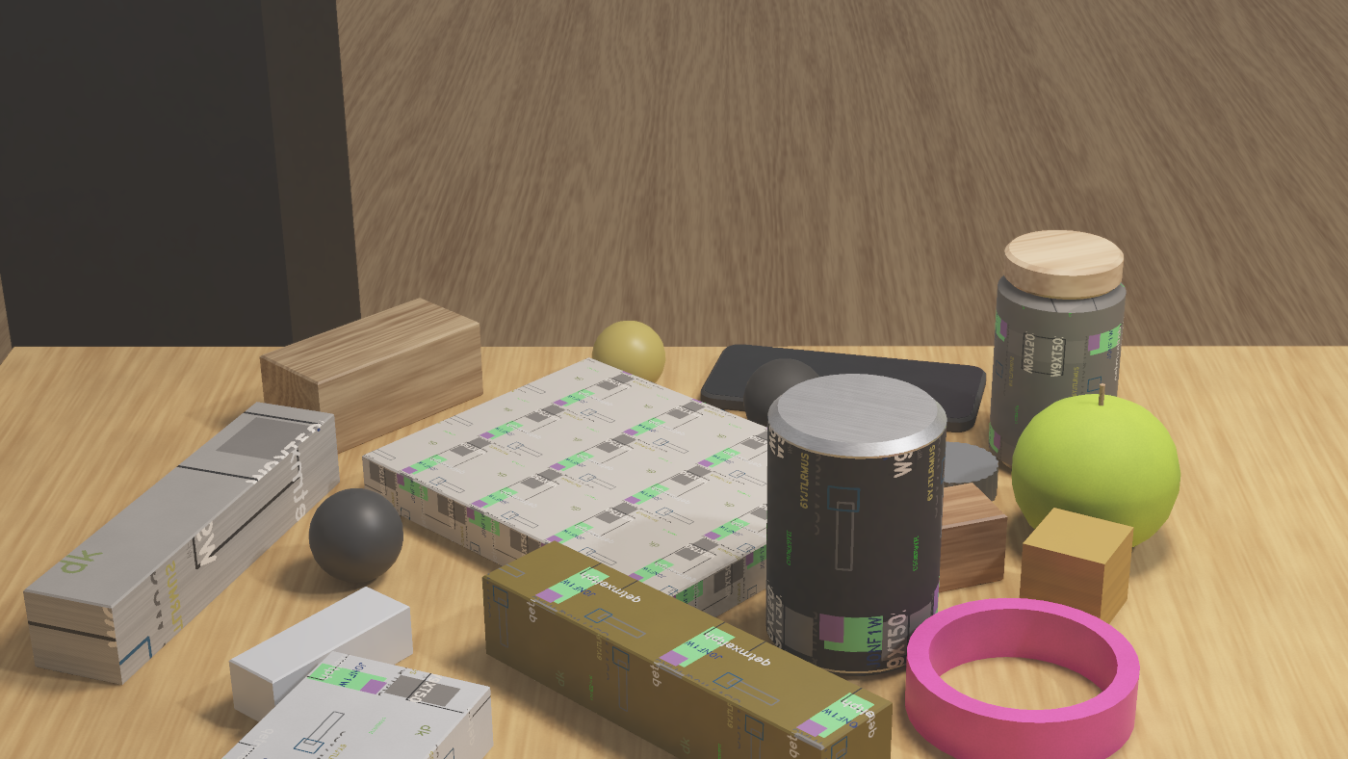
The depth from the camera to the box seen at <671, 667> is 0.833 m.
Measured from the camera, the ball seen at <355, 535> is 0.947 m away.
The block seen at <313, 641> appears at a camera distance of 0.881 m.
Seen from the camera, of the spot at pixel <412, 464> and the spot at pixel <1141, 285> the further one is the spot at pixel <1141, 285>.
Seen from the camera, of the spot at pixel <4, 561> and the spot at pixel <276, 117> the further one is the spot at pixel <276, 117>.
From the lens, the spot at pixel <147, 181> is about 2.151 m away.
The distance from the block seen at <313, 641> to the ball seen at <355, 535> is 0.077 m.
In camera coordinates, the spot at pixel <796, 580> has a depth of 0.884 m.
